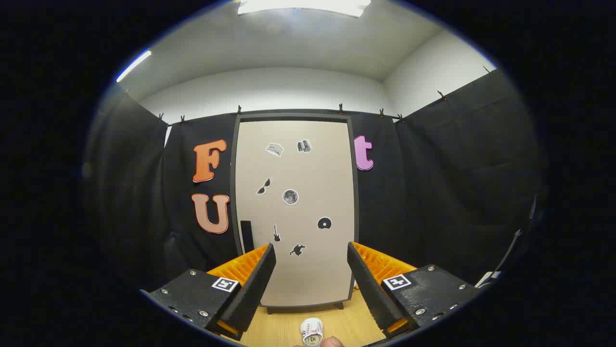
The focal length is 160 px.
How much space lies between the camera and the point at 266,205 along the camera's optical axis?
41.3 cm

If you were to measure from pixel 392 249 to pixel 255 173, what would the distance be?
3.816 ft

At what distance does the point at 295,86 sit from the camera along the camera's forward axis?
1301 millimetres

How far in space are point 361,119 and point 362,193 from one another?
0.666 m

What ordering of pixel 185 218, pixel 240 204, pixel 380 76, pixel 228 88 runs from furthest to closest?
pixel 380 76 → pixel 228 88 → pixel 185 218 → pixel 240 204

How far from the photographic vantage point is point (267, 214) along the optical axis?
16.18 inches

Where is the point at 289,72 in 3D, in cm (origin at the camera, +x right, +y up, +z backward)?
(-25.0, 134.5, -131.9)

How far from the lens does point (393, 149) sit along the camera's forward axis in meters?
1.079

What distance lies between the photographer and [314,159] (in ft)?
1.466

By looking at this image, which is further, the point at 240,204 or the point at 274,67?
the point at 274,67

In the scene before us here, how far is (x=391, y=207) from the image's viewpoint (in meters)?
1.051

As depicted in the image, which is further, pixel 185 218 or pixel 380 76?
pixel 380 76

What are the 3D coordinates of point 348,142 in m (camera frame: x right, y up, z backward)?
(0.110, 0.133, -0.466)

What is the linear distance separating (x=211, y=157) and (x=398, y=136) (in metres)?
1.421

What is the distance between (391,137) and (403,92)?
86.5 cm

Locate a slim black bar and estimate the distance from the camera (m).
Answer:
[247, 235], 0.374 m

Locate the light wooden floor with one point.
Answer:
[284,327]

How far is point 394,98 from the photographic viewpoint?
1442 mm

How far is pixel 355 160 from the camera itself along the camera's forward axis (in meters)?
0.461
